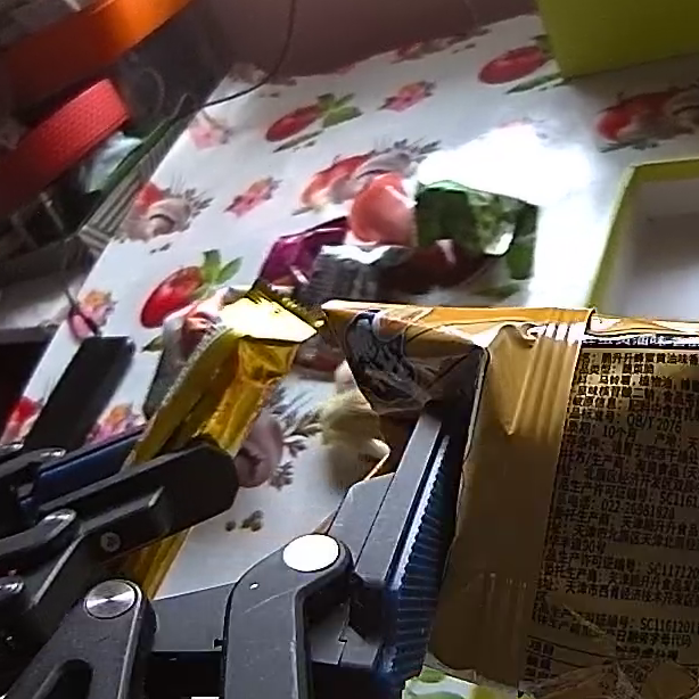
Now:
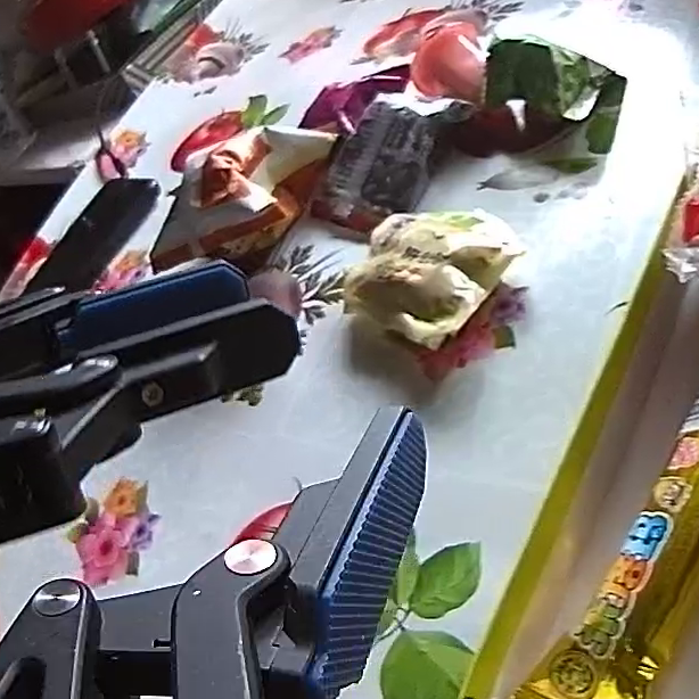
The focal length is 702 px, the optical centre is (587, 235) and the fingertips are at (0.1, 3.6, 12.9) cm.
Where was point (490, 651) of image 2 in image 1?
[483, 695]
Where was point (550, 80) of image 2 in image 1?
[470, 222]
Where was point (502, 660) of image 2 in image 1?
out of view
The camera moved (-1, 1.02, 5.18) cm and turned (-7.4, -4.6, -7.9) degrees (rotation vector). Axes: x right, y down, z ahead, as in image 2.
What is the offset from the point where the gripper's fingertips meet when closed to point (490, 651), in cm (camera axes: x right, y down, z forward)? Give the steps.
In image 1: (483, 695)
Lens distortion: too large to triangulate
Depth by eye: about 15.0 cm
Right of the camera: about -2.4 cm
Down from the camera: about 10.3 cm
Offset = (right, down, depth) - fingertips = (-2.4, 10.3, 15.0) - (0.1, 3.6, 12.9) = (-2.5, 6.7, 2.1) cm
Between the fingers? no
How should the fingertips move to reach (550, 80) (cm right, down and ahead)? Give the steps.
In image 1: (470, 222)
Lens distortion: too large to triangulate
Depth by eye: about 33.0 cm
Right of the camera = (x - centre x) * depth / focal length = (550 - 587) * 33.0 / 702 = -1.7 cm
Down from the camera = (y - centre y) * depth / focal length = (80 - 235) * 33.0 / 702 = -7.3 cm
Offset = (right, down, depth) - fingertips = (-1.7, -7.3, 33.0) - (0.1, 3.6, 12.9) = (-1.8, -10.9, 20.1) cm
Between the fingers? no
